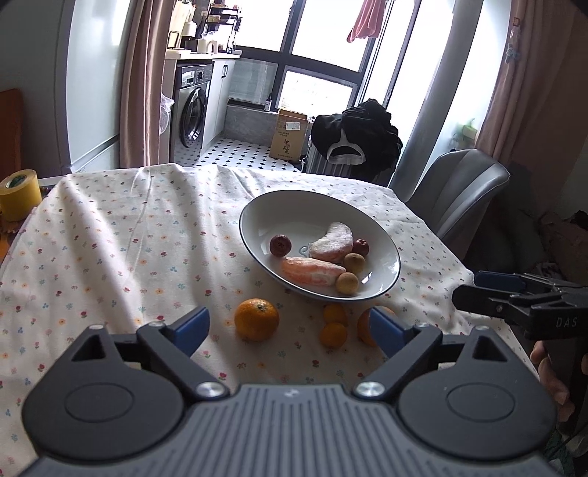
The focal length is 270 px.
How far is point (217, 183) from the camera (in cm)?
44.8
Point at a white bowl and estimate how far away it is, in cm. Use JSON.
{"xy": [257, 209], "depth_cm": 35.1}
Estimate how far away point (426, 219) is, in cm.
124.7
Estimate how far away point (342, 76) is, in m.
2.341
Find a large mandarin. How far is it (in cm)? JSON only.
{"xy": [257, 319], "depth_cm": 22.7}
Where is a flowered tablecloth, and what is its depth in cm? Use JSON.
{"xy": [110, 239], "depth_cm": 28.0}
